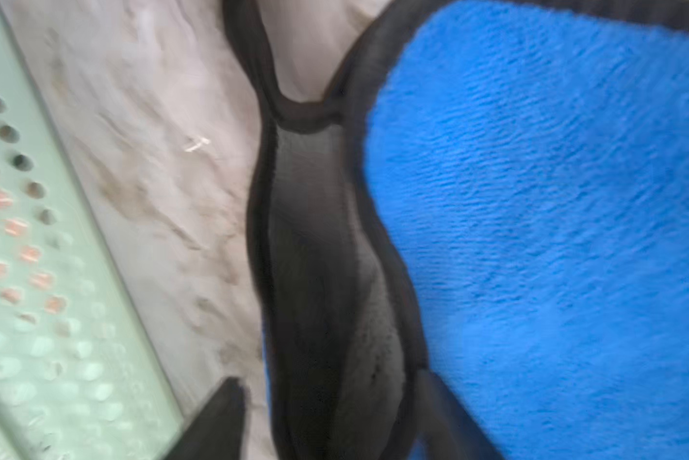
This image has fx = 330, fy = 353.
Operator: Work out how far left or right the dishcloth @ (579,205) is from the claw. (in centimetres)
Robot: Estimate: 6.2 centimetres to the right.
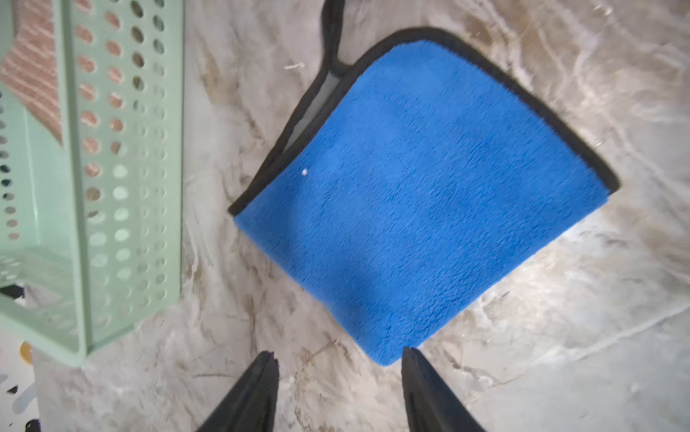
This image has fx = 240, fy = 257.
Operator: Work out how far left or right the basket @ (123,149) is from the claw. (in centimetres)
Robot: Estimate: 14.8 centimetres to the left.
